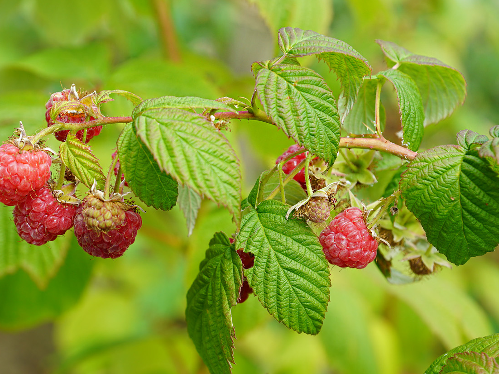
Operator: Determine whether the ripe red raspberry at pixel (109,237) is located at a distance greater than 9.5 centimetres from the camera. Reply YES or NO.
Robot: YES
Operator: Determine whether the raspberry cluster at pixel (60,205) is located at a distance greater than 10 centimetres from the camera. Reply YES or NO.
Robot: YES
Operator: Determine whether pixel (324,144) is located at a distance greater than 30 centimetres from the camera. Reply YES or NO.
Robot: NO
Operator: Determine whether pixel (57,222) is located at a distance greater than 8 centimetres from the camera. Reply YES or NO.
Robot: YES
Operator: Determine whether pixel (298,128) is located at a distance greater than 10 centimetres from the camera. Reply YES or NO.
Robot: YES
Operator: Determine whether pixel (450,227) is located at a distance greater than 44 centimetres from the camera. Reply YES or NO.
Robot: NO
